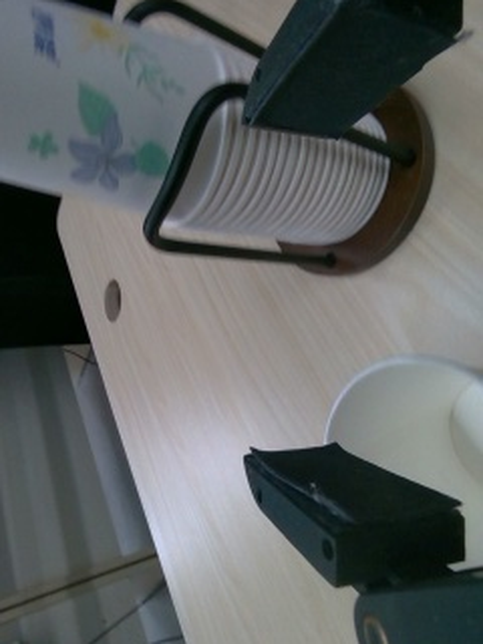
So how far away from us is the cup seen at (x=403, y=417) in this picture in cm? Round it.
18 cm
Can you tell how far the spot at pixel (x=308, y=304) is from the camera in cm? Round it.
27 cm
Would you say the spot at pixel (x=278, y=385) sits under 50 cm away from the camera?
Yep
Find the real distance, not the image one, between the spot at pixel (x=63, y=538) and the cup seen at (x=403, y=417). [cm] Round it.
151 cm
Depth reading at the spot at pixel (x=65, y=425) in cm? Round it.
165 cm
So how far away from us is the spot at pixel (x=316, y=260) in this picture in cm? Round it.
24 cm
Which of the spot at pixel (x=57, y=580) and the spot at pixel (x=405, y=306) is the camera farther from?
The spot at pixel (x=57, y=580)
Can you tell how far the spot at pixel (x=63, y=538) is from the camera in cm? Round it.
138 cm
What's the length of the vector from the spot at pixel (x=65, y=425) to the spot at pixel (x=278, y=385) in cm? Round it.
157 cm
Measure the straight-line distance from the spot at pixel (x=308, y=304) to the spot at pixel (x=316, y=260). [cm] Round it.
4 cm
